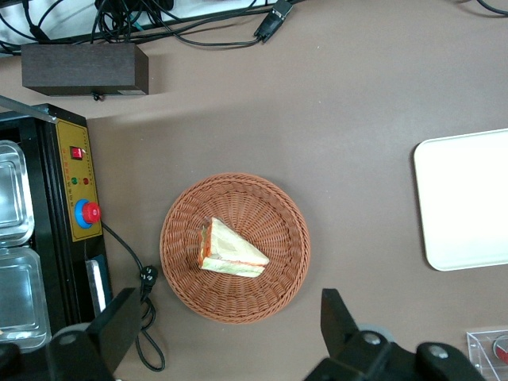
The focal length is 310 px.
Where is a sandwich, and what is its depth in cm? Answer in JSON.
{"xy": [229, 249], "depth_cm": 55.1}
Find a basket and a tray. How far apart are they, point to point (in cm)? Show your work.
Basket: pixel (238, 305), depth ~ 62.1 cm
Tray: pixel (469, 198), depth ~ 61.0 cm
Offset across the image ~ 51.0 cm
Depth offset = 62.1 - 61.0 = 1.1 cm
Total distance = sqrt(offset across the image**2 + depth offset**2) = sqrt(51.0**2 + 1.1**2) = 51.0 cm
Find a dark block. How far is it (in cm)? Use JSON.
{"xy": [86, 70], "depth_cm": 59.5}
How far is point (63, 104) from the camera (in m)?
0.67
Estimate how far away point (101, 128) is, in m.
0.66
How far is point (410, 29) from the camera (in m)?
0.61
